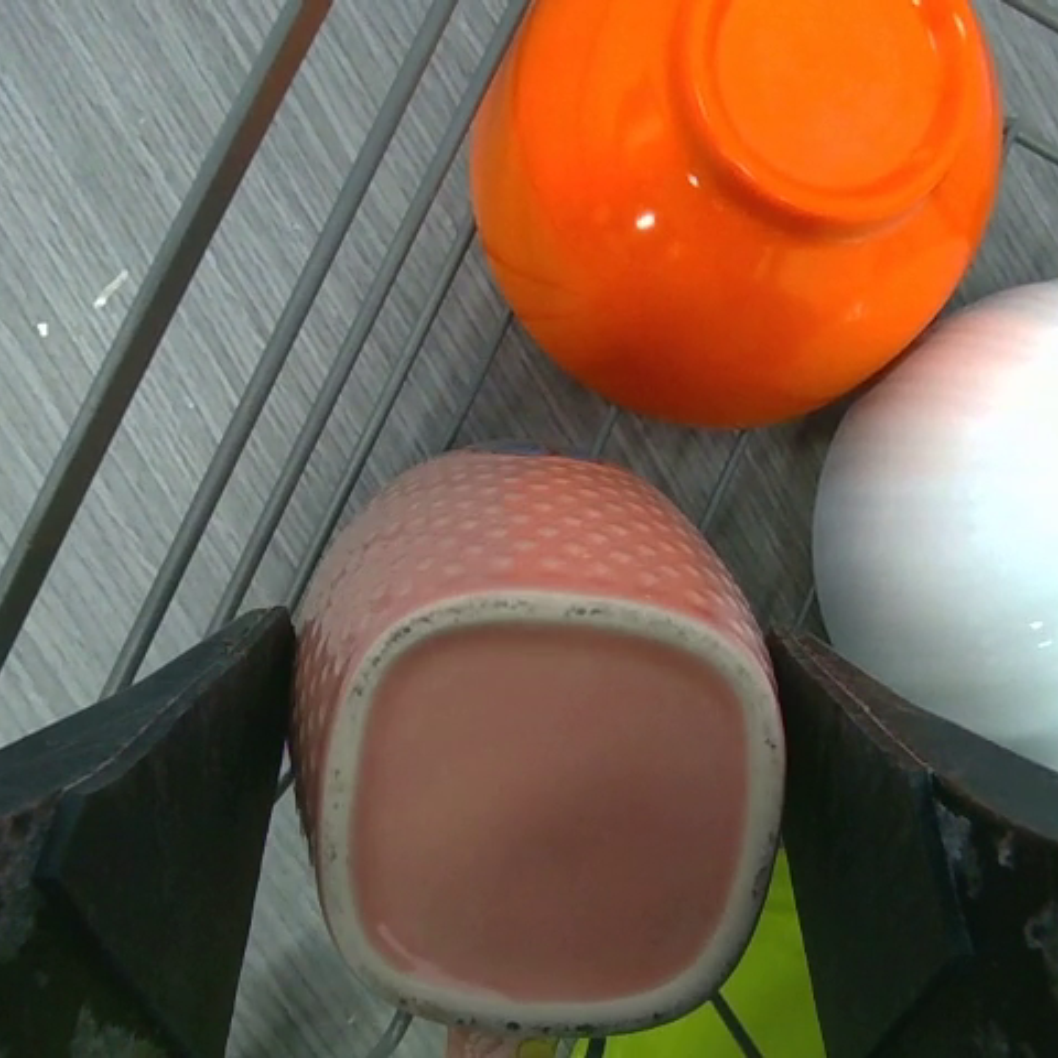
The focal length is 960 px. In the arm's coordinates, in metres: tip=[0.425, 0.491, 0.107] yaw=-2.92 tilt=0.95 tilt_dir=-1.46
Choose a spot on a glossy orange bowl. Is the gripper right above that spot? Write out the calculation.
Glossy orange bowl: at (737, 148)
Going straight down, the gripper lands at: (525, 639)
Gap right in the image: about 0.034 m
Gap up in the image: about 0.081 m
Image right, in the arm's axes = (cos(yaw), sin(yaw)) = (cos(-2.92), sin(-2.92)) = (-0.976, -0.220)
Image up, in the arm's axes = (-sin(yaw), cos(yaw)) = (0.220, -0.976)
Move = gap right * image right + gap up * image up = 0.034 * (-0.976, -0.220) + 0.081 * (0.220, -0.976) = (-0.015, -0.087) m
Goal = tip + move = (0.425, 0.491) + (-0.015, -0.087) = (0.410, 0.404) m
Distance to move = sqrt((-0.015)^2 + (-0.087)^2) = 0.088 m
Lined up (within 0.02 m)? 0.088 >= 0.02, so no
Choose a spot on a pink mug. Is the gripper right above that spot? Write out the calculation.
Pink mug: at (536, 748)
Going straight down, the gripper lands at: (525, 639)
Gap right in the image: about -0.005 m
Gap up in the image: about -0.009 m
Image right, in the arm's axes = (cos(yaw), sin(yaw)) = (cos(-2.92), sin(-2.92)) = (-0.976, -0.220)
Image up, in the arm's axes = (-sin(yaw), cos(yaw)) = (0.220, -0.976)
Move = gap right * image right + gap up * image up = -0.005 * (-0.976, -0.220) + (-0.009) * (0.220, -0.976) = (0.003, 0.010) m
Goal = tip + move = (0.425, 0.491) + (0.003, 0.010) = (0.428, 0.501) m
Distance to move = sqrt(0.003^2 + 0.010^2) = 0.010 m
Lined up (within 0.02 m)? 0.010 < 0.02, so yes
